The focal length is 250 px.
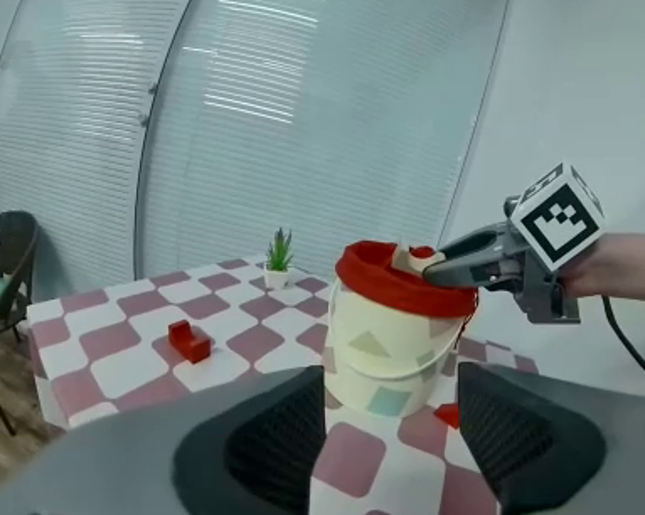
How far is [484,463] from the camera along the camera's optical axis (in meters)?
0.061

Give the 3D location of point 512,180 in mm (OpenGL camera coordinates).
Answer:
(711, 297, -760)

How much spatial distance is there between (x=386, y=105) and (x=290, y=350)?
76.3cm

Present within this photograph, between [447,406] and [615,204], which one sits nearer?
[447,406]

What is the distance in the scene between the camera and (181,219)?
853mm

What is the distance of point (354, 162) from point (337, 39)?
41.4 cm

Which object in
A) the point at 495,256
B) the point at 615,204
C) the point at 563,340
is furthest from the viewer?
the point at 563,340

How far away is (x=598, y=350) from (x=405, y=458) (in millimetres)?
608

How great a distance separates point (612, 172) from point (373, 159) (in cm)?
75.5

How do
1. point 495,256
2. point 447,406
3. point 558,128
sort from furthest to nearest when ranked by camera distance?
point 558,128 → point 447,406 → point 495,256

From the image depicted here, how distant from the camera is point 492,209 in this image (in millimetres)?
801

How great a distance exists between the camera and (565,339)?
1.638 ft

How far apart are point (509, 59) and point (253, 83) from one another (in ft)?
2.997

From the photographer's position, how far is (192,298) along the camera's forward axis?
1.601ft

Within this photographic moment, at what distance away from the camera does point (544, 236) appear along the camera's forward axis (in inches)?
6.36

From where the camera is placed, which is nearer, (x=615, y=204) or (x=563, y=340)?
(x=615, y=204)

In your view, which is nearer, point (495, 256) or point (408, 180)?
point (495, 256)

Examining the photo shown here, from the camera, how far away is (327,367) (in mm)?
340

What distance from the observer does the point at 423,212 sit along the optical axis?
838 mm

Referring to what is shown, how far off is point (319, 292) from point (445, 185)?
578 mm

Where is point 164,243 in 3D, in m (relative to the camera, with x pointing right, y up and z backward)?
(-0.563, 0.045, -0.880)

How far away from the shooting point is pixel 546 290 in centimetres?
18.0

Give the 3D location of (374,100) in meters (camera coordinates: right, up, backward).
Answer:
(0.147, 0.511, -0.725)
